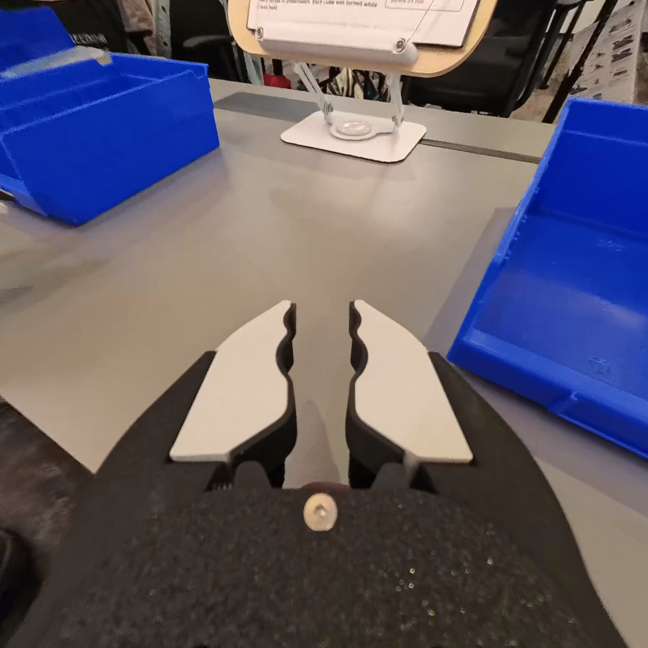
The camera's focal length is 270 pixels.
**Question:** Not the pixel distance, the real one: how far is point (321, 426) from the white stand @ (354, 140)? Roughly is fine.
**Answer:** My estimate is 47 cm.

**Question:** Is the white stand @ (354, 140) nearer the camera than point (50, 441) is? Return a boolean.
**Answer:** false

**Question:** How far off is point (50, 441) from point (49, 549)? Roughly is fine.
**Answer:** Best guess: 9 cm.

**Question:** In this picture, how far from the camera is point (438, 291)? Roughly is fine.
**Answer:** The camera is 26 cm from point (438, 291).

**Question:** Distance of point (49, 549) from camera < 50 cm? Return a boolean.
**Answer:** true

